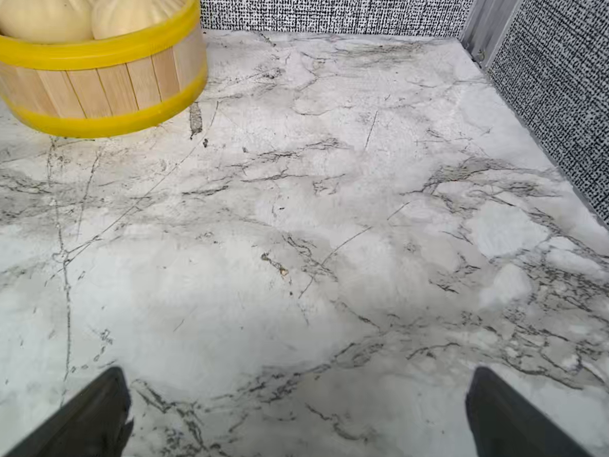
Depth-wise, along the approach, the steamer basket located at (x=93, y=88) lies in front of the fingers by 0.177 metres.
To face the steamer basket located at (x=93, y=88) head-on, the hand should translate 0.144 metres left and 0.042 metres up.
